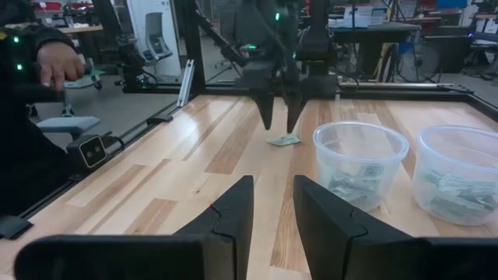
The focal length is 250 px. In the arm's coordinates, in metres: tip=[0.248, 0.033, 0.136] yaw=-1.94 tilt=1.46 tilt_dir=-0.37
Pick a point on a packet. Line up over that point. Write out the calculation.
Packet: pixel (284, 140)
Spot straight below the gripper: below the image
Error right in the image ≈ 0.055 m
Error up in the image ≈ 0.347 m
Image right, in the arm's axes = (cos(yaw), sin(yaw)) = (cos(-1.94), sin(-1.94)) = (-0.361, -0.933)
Image up, in the arm's axes = (-sin(yaw), cos(yaw)) = (0.933, -0.361)
Move = error right × image right + error up × image up = 0.055 × (-0.361, -0.933) + 0.347 × (0.933, -0.361) = (0.304, -0.177) m
New position = tip + move = (0.248, 0.033) + (0.304, -0.177) = (0.552, -0.144) m
Length of the move = √(0.304² + (-0.177)²) = 0.352 m
Already lined up (within 0.02 m)? 0.352 ≥ 0.02, so no
